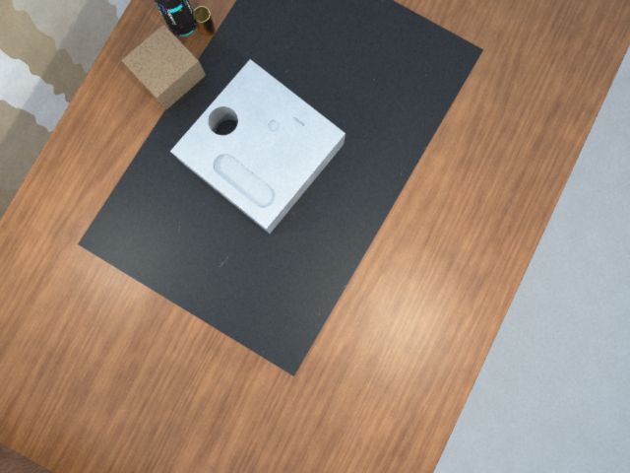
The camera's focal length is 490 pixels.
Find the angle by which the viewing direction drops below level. 83 deg.
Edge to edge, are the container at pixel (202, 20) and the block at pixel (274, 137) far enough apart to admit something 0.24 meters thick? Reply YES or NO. NO.
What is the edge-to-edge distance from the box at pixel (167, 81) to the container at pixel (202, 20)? 0.05 meters.
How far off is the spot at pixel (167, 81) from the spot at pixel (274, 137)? 0.21 meters.
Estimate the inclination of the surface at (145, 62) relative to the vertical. 90 deg.
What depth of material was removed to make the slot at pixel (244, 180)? 0.01 meters.
